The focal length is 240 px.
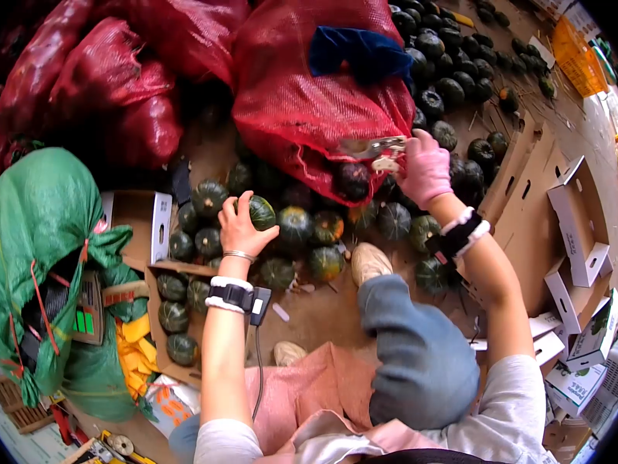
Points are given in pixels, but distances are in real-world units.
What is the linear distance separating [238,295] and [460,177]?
1.927 ft

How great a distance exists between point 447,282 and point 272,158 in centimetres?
57.9

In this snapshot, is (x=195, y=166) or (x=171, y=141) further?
(x=195, y=166)

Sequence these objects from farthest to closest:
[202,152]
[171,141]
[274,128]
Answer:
1. [202,152]
2. [171,141]
3. [274,128]

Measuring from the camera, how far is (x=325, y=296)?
2.126 ft

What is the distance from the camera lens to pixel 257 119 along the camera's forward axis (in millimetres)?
509

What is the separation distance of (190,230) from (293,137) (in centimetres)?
40.9

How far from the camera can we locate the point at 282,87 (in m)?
0.490

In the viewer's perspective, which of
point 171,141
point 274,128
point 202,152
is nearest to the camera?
point 274,128

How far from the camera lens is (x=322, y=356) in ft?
1.871

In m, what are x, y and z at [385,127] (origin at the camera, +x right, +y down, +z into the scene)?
(0.159, -0.214, 0.435)

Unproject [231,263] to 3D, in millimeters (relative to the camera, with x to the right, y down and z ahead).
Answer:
(-135, 55, 397)

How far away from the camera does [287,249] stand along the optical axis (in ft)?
2.070

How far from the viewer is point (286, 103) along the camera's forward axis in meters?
0.490

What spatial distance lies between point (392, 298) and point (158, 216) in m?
0.684

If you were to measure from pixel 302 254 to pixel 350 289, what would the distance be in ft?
0.548

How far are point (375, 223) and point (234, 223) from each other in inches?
14.42

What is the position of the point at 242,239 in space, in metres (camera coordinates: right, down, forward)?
(-0.120, 0.013, 0.416)

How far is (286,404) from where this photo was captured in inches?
16.16

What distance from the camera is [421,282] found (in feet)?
1.938

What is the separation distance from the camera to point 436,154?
1.097ft
